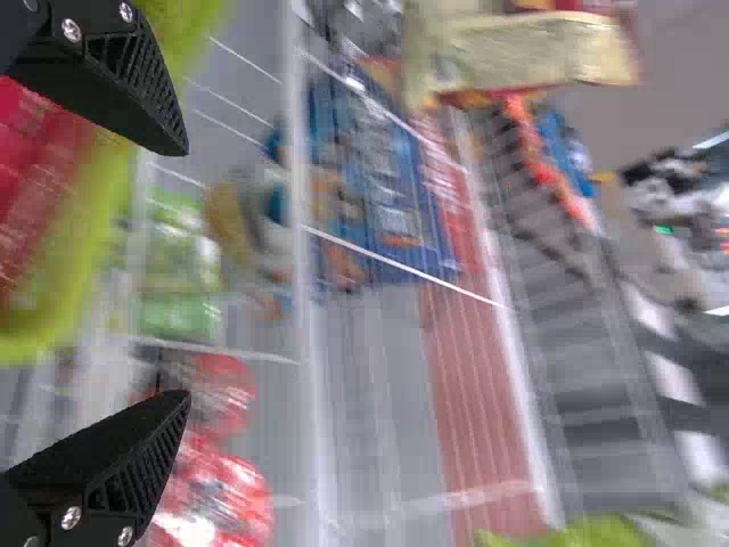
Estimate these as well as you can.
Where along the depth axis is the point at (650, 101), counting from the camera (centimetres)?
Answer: 190.9 centimetres
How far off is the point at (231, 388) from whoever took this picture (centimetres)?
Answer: 57.2 centimetres
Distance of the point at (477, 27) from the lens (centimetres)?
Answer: 43.9 centimetres
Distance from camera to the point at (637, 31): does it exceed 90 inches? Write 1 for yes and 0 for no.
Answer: 0
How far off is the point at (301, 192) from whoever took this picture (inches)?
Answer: 11.2 inches
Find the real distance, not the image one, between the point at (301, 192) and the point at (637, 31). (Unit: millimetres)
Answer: 1906 millimetres
